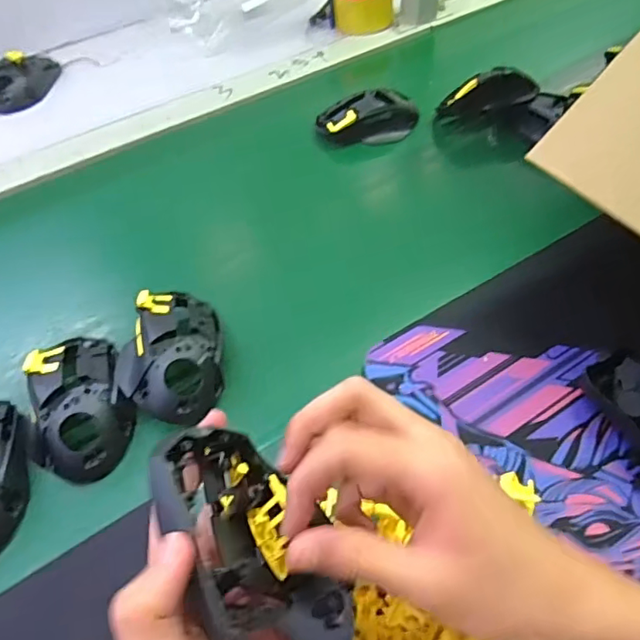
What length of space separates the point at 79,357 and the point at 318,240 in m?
0.44

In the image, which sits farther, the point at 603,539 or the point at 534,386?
the point at 534,386

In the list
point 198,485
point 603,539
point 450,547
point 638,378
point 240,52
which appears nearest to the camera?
point 450,547

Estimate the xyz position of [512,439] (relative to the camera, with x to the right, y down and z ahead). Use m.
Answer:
(0.132, 0.082, 0.382)

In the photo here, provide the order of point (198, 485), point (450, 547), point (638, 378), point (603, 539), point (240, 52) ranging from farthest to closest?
1. point (240, 52)
2. point (638, 378)
3. point (603, 539)
4. point (198, 485)
5. point (450, 547)

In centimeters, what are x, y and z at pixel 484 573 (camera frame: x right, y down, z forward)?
(6.7, 10.4, 22.9)

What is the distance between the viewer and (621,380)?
0.38 m

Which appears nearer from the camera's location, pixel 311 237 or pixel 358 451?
pixel 358 451

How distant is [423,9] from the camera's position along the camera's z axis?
0.76 metres

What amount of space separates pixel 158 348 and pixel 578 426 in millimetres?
301

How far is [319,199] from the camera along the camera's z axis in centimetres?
79.1

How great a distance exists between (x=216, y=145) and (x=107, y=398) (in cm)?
47.5

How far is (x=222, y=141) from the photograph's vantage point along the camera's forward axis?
0.77 m

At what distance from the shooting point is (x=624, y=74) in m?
0.35

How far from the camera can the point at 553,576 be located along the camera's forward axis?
0.24 m

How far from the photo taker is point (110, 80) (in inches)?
28.98

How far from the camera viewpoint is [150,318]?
415mm

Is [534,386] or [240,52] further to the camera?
[240,52]

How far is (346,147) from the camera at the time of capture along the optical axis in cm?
60.4

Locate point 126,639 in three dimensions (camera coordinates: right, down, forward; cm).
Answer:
(-6.7, 11.0, 19.3)

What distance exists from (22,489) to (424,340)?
30.2 cm

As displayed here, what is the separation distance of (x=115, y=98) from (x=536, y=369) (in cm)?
62.0

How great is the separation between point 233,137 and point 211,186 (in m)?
0.07
